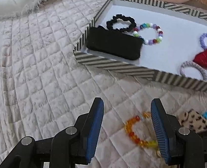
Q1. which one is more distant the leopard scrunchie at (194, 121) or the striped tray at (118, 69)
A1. striped tray

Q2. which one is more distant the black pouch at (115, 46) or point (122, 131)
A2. black pouch at (115, 46)

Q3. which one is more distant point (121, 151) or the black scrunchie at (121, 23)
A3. black scrunchie at (121, 23)

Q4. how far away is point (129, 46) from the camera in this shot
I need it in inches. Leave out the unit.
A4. 10.7

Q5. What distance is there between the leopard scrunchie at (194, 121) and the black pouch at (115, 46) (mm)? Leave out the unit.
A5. 187

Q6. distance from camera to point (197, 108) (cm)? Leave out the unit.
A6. 22.2

